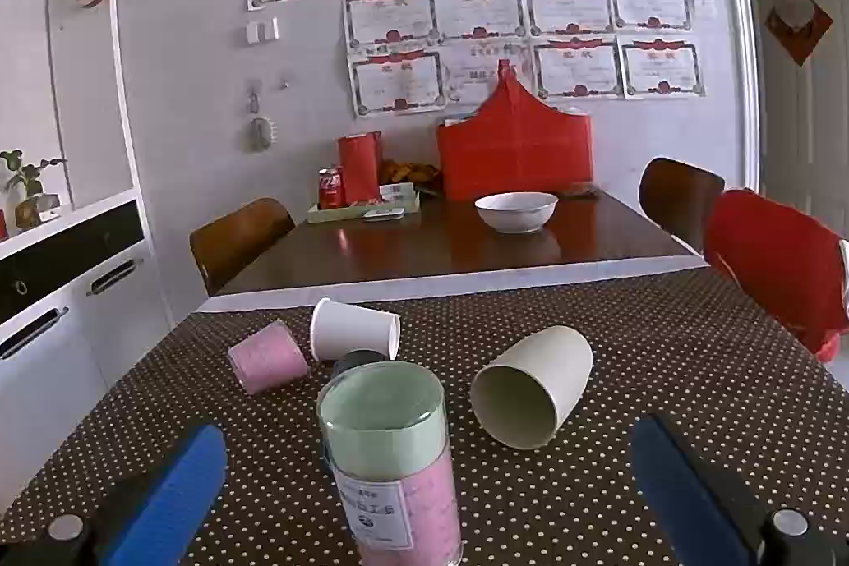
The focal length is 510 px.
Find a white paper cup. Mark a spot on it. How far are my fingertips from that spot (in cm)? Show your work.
Where the fingertips would meet: pixel (431, 416), depth ≈ 12.9 cm
White paper cup: pixel (353, 331), depth ≈ 54.9 cm
Ahead = object depth - fingertip depth = 54.9 - 12.9 = 42.0 cm
Right of the fingertips ≈ -8.2 cm
Down from the fingertips ≈ 2.3 cm
Distance = sqrt(ahead^2 + right^2 + down^2) = sqrt(42.0^2 + (-8.2)^2 + 2.3^2) = 42.9 cm
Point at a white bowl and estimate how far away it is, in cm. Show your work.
Location: (516, 212)
Opposite edges: (477, 213), (553, 213)
Size in the image = 553 - 477 = 76 px
Actual size ≈ 15.2 cm
Distance = focal length * actual size / size in the image = 510 * 15.2 / 76 = 102.0 cm
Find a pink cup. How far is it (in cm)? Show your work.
Location: (267, 357)
Opposite edges: (251, 335), (281, 385)
Size in the image = sqrt((281 - 251)^2 + (385 - 335)^2) = 58 px
Actual size ≈ 6.3 cm
Distance = focal length * actual size / size in the image = 510 * 6.3 / 58 = 55.4 cm
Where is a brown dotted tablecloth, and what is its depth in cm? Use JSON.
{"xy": [590, 559], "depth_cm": 28.0}
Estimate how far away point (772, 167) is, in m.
2.186
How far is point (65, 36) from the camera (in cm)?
138.5
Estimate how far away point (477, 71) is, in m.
1.440
